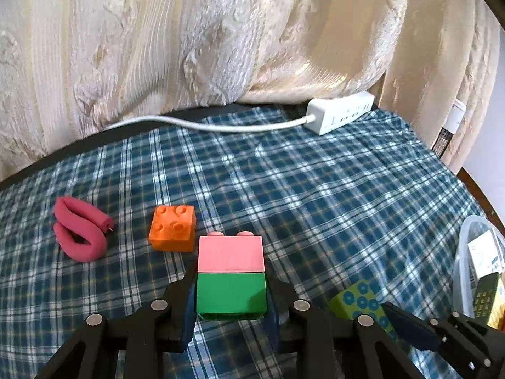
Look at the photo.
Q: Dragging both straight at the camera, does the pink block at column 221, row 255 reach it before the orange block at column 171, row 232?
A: yes
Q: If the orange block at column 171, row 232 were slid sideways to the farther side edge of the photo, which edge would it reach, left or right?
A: right
